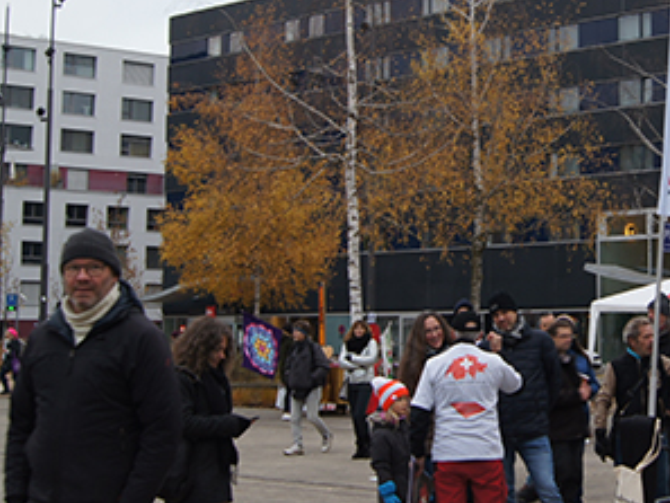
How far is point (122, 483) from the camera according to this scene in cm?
459

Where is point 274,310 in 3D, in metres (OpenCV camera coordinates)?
(-2.70, 2.62, 57.32)

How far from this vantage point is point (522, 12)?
37.4m

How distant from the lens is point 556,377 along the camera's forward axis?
9.52 meters

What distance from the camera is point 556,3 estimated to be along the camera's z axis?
4855 cm

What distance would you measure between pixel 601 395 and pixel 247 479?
20.6 ft

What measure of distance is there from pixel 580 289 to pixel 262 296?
12.0 m

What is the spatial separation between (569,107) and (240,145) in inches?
596

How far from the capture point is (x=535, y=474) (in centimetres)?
926

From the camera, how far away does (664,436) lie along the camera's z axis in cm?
827

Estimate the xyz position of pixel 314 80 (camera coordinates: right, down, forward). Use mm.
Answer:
(-518, -4414, 32003)

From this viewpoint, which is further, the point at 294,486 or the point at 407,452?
the point at 294,486

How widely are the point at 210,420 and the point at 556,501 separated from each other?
296cm

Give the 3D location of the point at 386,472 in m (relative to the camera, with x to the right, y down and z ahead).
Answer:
(0.37, 1.54, 8.88)

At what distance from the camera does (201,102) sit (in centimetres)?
4092

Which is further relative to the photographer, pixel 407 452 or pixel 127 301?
pixel 407 452

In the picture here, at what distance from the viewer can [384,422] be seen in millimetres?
8877

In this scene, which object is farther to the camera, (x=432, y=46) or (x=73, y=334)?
(x=432, y=46)

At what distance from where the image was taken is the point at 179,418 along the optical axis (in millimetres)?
4684

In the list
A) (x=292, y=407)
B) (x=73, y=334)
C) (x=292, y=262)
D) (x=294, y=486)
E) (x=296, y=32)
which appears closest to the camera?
(x=73, y=334)

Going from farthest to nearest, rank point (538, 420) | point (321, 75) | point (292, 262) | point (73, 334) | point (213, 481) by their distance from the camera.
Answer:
point (292, 262)
point (321, 75)
point (538, 420)
point (213, 481)
point (73, 334)

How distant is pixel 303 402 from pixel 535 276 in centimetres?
3072

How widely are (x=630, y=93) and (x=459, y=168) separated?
15793 millimetres
